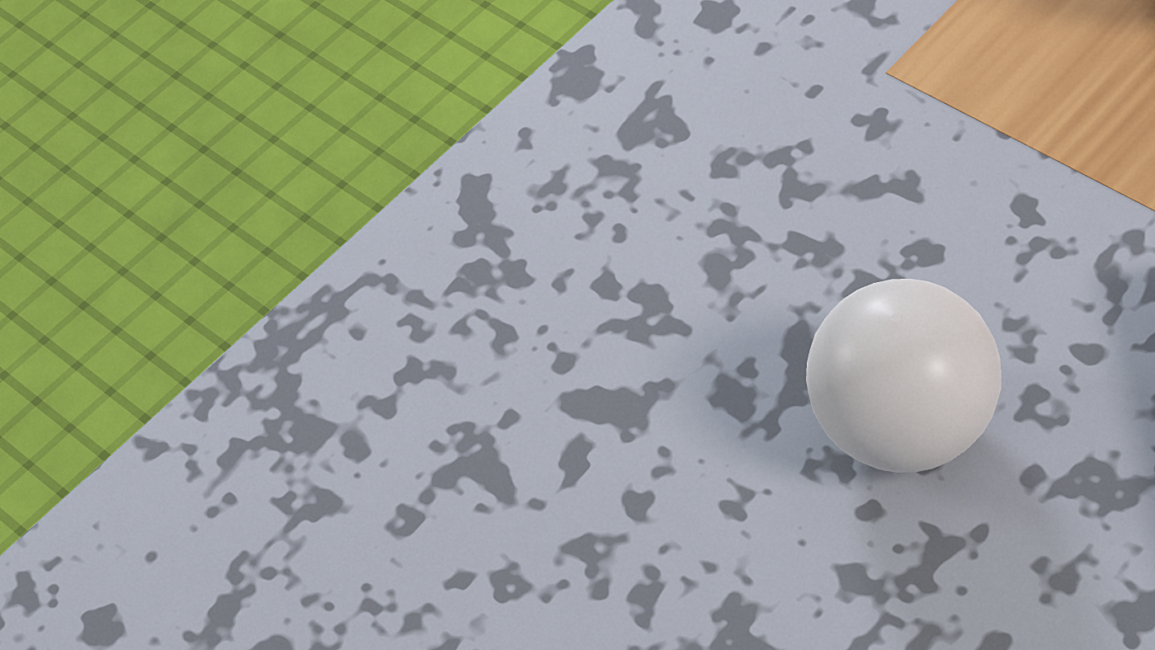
Work out which of the spot at pixel 858,337 and the spot at pixel 44,26 is closer to the camera.
a: the spot at pixel 858,337
b: the spot at pixel 44,26
a
Work out which of the spot at pixel 407,208 and the ball at pixel 903,375 is closer to the camera.
a: the ball at pixel 903,375
b: the spot at pixel 407,208
a
How far is the spot at pixel 371,432 from where the picture was taken?
a: 561 millimetres
b: 365 millimetres
a
